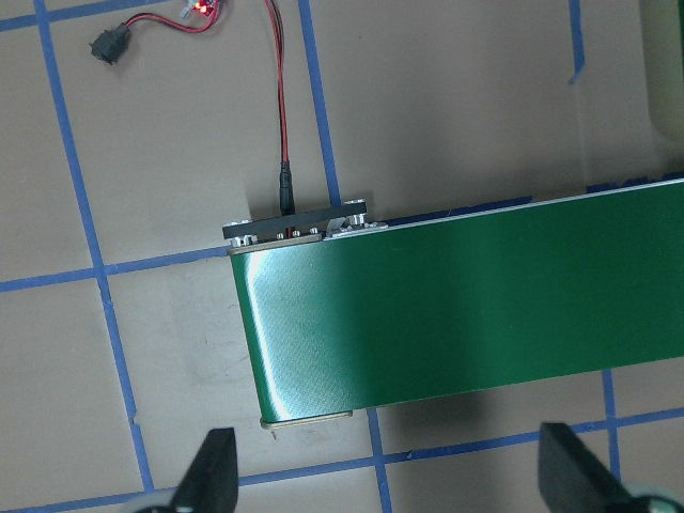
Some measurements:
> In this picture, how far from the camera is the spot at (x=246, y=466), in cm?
From the viewpoint of this photo, the spot at (x=246, y=466) is 51.1 cm away.
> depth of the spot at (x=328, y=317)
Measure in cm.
In this image, the depth of the spot at (x=328, y=317) is roughly 41.5 cm.
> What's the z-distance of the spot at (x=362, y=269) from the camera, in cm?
The camera is separated from the spot at (x=362, y=269) by 41.0 cm.
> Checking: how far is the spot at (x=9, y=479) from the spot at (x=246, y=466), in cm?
The 3D distance between the spot at (x=9, y=479) and the spot at (x=246, y=466) comes to 24.8 cm.
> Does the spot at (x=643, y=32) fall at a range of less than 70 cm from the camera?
yes
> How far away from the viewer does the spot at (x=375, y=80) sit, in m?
The estimated depth of the spot at (x=375, y=80) from the camera is 0.461 m.
